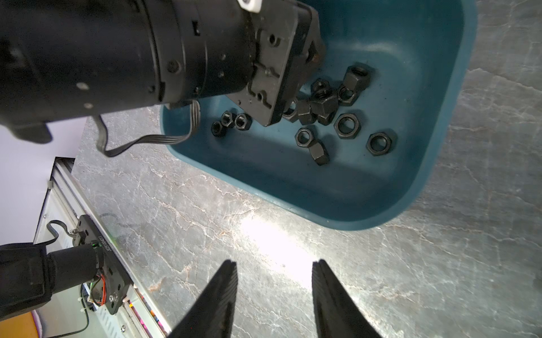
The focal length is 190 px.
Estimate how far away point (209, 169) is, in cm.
16.7
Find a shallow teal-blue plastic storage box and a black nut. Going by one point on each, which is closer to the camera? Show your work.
Shallow teal-blue plastic storage box: at (413, 38), depth ≈ 14.3 cm
Black nut: at (347, 134), depth ≈ 17.2 cm
Compare the depths: 14.3 < 17.2
Closer to the camera: shallow teal-blue plastic storage box
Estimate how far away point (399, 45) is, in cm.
16.1
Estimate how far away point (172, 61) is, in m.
0.079
